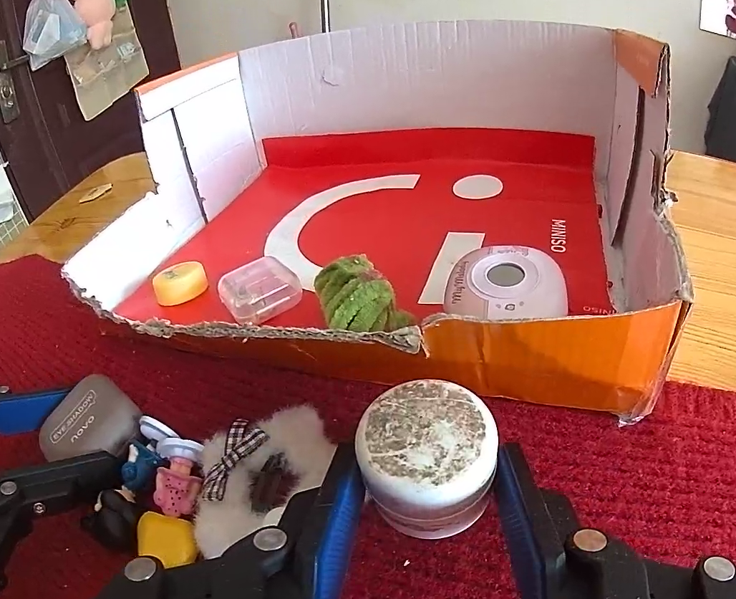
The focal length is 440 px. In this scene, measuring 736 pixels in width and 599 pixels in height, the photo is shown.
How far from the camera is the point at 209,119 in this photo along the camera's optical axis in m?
0.286

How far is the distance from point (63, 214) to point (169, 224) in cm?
32.8

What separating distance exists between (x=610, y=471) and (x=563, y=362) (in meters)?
0.044

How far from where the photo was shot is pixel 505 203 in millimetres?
249

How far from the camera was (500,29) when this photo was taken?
9.22 inches

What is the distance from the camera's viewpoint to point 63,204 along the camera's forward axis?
50.0cm

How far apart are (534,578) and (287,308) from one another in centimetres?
15.3

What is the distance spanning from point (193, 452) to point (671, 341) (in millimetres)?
155

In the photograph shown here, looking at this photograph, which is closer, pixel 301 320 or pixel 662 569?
pixel 662 569

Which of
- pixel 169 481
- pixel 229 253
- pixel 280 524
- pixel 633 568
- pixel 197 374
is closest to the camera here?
pixel 633 568

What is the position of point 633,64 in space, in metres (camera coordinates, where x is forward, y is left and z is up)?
(0.160, -0.119, 0.116)

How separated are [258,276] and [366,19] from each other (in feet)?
4.029

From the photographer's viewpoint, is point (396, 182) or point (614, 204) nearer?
point (614, 204)

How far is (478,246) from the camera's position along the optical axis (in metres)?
0.219

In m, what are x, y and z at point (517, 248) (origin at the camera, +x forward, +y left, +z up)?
(0.162, -0.057, 0.020)

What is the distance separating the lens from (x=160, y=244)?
0.263 m

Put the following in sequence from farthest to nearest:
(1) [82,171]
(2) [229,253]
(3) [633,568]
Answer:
1. (1) [82,171]
2. (2) [229,253]
3. (3) [633,568]

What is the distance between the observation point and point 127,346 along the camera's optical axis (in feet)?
0.690

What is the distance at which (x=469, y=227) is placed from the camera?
23.6 centimetres

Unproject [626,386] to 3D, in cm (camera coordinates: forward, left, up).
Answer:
(11.5, -7.8, -2.5)

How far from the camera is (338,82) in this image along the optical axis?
29.4 centimetres

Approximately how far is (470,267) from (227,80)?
0.822 feet

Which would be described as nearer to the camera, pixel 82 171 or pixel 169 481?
pixel 169 481
